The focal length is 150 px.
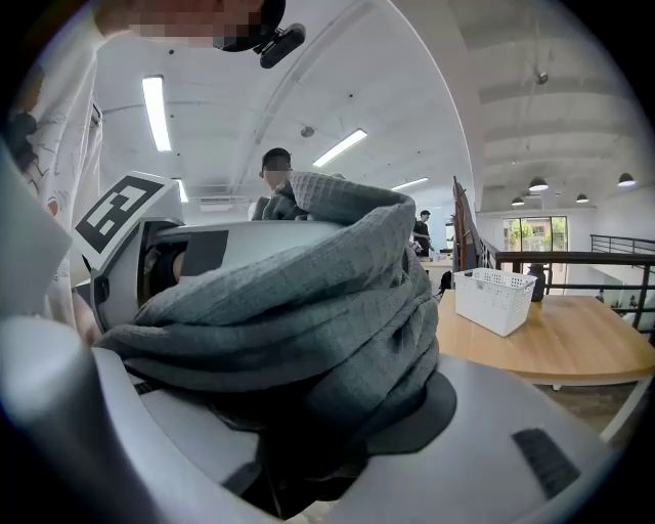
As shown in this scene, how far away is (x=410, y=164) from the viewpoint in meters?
4.106

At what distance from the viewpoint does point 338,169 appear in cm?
432.6

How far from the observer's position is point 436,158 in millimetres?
3566

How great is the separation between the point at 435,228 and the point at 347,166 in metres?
3.676

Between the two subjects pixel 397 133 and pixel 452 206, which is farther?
pixel 452 206

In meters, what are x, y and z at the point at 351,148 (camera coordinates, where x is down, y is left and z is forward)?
(-2.901, -0.596, 3.342)

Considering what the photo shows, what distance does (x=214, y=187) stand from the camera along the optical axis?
341.5cm

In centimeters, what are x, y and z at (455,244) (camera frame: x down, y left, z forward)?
(-18.9, -120.1, 120.3)

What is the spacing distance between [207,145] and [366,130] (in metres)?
3.199

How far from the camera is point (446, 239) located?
4.557 metres

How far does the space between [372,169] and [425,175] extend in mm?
1874

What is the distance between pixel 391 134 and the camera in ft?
9.237

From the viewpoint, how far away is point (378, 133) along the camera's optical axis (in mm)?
2780

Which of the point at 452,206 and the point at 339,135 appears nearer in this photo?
the point at 339,135

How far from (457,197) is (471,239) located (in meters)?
0.411

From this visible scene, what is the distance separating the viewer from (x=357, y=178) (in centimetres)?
516.5

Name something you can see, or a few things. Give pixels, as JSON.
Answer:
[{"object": "white slotted plastic basket", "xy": [493, 300]}]

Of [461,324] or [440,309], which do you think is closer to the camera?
[461,324]
